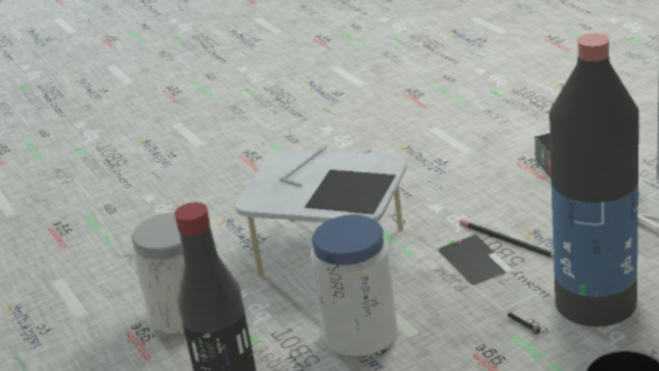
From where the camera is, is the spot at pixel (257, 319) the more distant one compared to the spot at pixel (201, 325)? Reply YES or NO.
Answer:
YES
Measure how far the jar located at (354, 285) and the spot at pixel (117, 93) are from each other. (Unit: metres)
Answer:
0.80 m
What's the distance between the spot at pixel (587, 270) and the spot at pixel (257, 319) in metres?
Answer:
0.37 m
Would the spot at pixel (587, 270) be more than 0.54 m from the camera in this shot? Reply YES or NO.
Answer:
YES
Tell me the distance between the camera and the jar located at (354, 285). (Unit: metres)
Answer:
1.14 m
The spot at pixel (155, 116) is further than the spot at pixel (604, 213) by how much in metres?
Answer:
0.62 m
